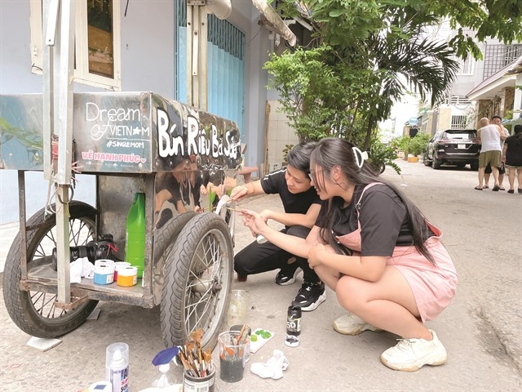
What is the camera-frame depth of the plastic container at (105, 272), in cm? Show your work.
Opposite edges: (104, 259), (104, 285)
True size across the line of sight ~ 12.3 cm
Size in the image = 285 - 259 = 26 px
Focal length ~ 390 px
Distance from the camera = focal length * true size / size in the image = 390 * 12.3 / 26 = 184.5 cm
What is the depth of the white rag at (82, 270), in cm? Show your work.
Opposite edges: (80, 257), (80, 282)
True size across the line of sight ~ 12.0 cm
Size in the image = 282 - 257 = 25 px
Distance from the camera = focal length * true size / size in the image = 390 * 12.0 / 25 = 187.2 cm
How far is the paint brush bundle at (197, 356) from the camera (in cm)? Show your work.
Opposite edges: (190, 334), (209, 375)
True size across the line of sight ~ 18.2 cm
Size in the image = sqrt((209 - 190)**2 + (375 - 334)**2) = 45 px
Distance from the camera = focal length * true size / size in the image = 390 * 18.2 / 45 = 157.7 cm
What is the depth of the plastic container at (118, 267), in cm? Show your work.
Opposite edges: (130, 263), (114, 281)
True size across the line of sight ~ 11.6 cm
Size in the image = sqrt((130 - 114)**2 + (281 - 263)**2) = 24 px
Distance from the camera = focal length * true size / size in the image = 390 * 11.6 / 24 = 188.5 cm
